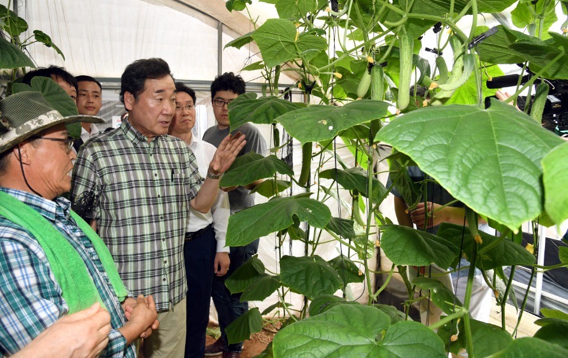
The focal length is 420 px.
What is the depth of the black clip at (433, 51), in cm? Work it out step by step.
Edge pixels: (425, 48), (442, 54)
Actual size ~ 4.4 cm
Size in pixels = sqrt((442 - 425)**2 + (54 - 48)**2) = 18 px
Depth = focal length * actual size / size in pixels = 420 * 4.4 / 18 = 102.7 cm
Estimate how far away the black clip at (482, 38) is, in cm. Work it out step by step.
Edge pixels: (467, 46), (497, 27)
Actual size ~ 5.6 cm
Size in pixels = sqrt((497 - 467)**2 + (46 - 27)**2) = 36 px
Depth = focal length * actual size / size in pixels = 420 * 5.6 / 36 = 65.3 cm
